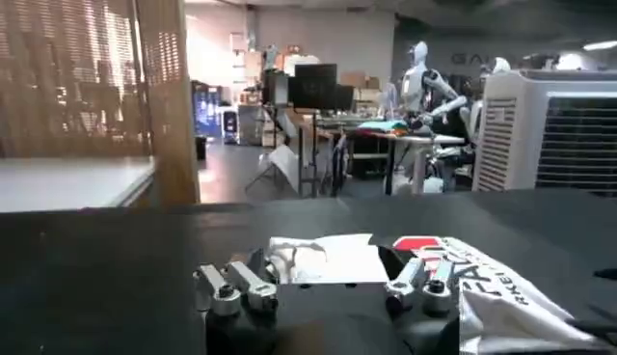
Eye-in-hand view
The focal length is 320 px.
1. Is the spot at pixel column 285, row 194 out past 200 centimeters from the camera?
yes
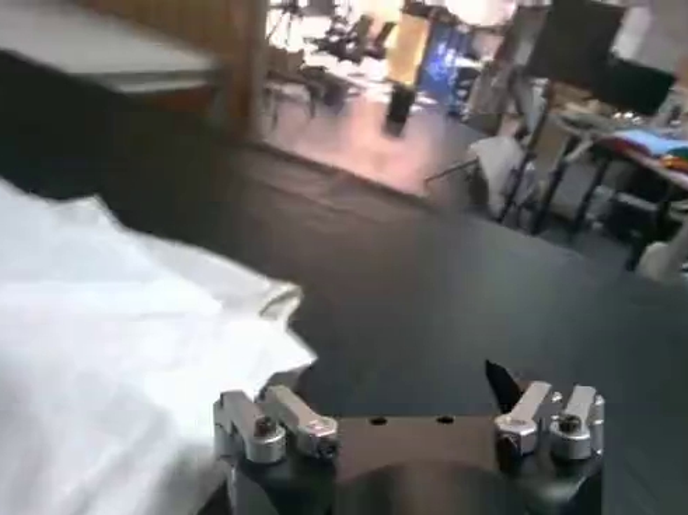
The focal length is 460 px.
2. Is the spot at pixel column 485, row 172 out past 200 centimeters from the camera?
yes
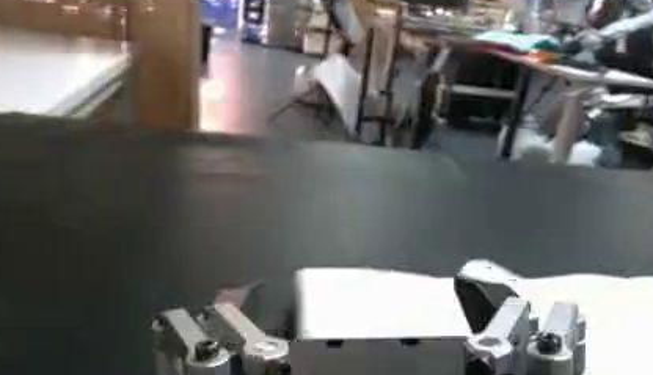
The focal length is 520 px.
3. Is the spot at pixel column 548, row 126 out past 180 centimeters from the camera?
yes
